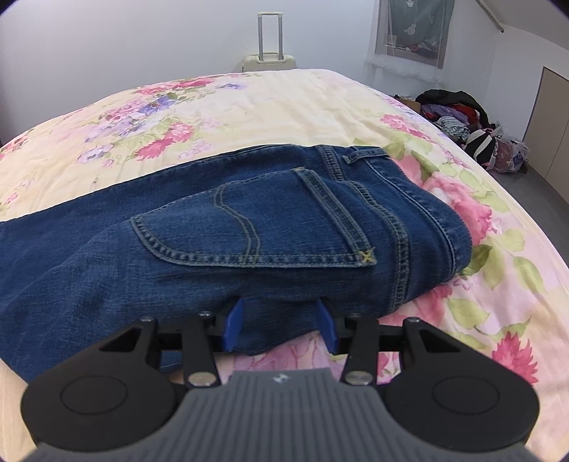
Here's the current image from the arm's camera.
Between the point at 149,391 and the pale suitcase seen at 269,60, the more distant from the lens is the pale suitcase seen at 269,60.
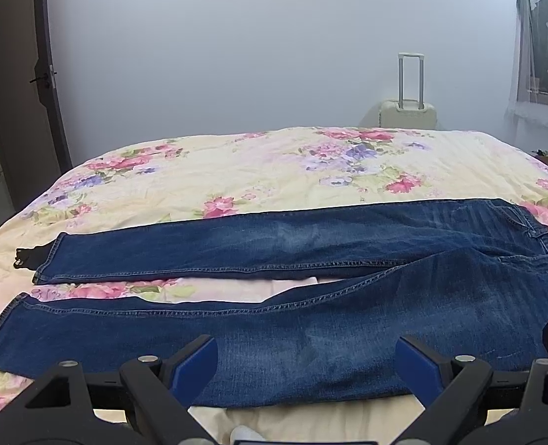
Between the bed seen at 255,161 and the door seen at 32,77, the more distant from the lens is the door.
